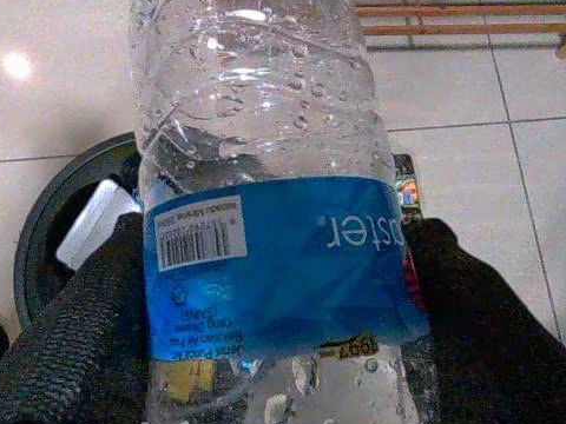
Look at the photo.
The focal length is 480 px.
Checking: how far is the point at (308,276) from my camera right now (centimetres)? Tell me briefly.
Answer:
Roughly 6.7cm from the viewpoint.
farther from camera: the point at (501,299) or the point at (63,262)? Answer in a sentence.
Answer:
It would be the point at (63,262).
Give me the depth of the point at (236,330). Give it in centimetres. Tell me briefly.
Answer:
Roughly 6.6cm.
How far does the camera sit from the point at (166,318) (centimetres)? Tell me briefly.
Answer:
Approximately 6.9cm.
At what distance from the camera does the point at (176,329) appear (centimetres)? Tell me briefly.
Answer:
Close to 6.8cm.
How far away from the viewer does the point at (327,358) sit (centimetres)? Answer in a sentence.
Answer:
The point at (327,358) sits about 6.8cm away.
